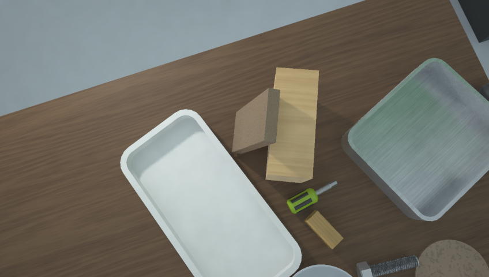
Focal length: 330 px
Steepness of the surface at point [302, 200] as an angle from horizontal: 7°
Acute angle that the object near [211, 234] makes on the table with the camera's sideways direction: 53°
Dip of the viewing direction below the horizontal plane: 79°
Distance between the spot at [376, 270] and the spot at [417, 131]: 8.2 in
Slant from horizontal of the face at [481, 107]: 90°
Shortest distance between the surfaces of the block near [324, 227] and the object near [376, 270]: 1.5 in
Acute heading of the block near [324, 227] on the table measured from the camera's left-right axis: 47°
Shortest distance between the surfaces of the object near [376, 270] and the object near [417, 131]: 1.9 in
